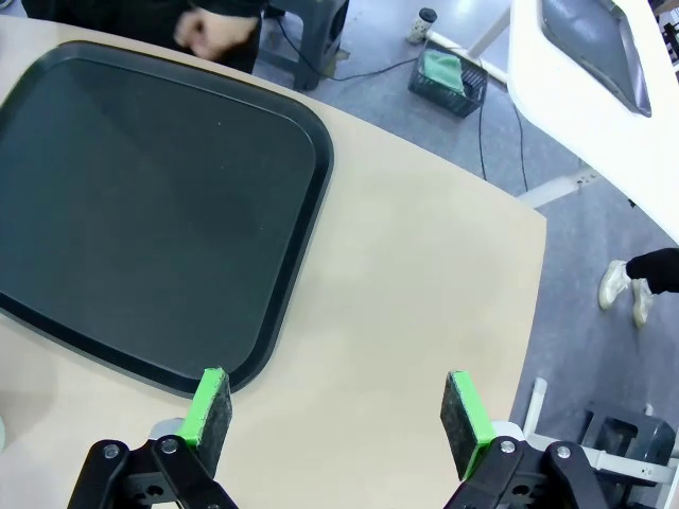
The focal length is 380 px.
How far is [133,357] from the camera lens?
10.43 inches

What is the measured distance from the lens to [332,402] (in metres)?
0.305

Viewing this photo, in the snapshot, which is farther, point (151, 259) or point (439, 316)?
point (439, 316)

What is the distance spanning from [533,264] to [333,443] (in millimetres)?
275

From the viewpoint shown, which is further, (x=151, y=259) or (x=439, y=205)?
(x=439, y=205)

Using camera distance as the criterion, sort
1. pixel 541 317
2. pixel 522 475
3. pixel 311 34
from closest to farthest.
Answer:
pixel 522 475
pixel 311 34
pixel 541 317

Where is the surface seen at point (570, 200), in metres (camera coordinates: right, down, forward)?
(1.051, -0.283, 1.523)

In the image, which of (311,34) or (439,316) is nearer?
(439,316)

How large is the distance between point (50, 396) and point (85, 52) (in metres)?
0.330

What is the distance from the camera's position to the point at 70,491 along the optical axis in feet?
0.753

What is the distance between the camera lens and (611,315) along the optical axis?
1480 millimetres

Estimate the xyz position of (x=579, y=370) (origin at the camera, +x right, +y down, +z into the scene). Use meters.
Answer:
(1.028, 0.465, 1.379)

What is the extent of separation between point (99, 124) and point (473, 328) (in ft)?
1.315

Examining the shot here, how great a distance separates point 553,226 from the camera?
1.463m

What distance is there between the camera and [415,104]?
140.2 cm

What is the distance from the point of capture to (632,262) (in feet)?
4.654

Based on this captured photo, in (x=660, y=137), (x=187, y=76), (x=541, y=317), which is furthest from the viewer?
(x=541, y=317)

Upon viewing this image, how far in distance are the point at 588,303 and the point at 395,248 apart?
1539 mm

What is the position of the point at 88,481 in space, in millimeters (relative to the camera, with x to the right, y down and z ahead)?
(-60, 52, 66)

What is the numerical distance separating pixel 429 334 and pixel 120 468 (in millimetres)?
295

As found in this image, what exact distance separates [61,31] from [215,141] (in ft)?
0.851

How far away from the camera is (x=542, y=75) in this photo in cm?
46.2

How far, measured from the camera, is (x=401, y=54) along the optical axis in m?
1.431
